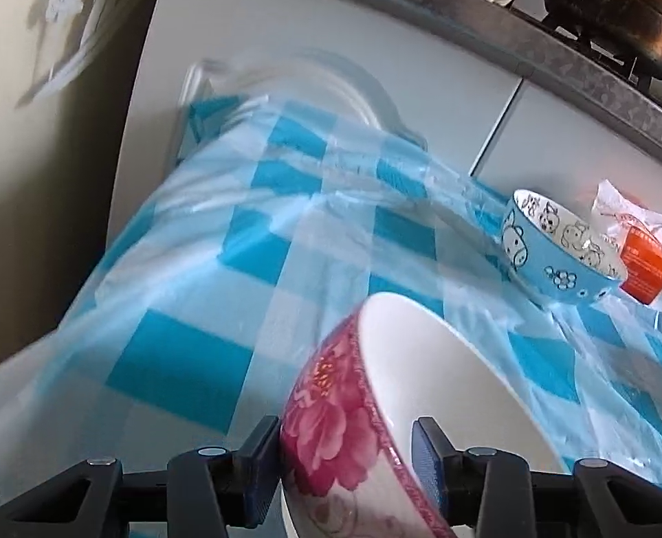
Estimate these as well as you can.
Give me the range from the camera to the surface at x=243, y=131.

About 413 mm

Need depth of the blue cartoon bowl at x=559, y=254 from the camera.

About 345 mm

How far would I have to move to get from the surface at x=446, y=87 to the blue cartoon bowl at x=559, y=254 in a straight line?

About 243 mm

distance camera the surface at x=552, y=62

About 449 mm

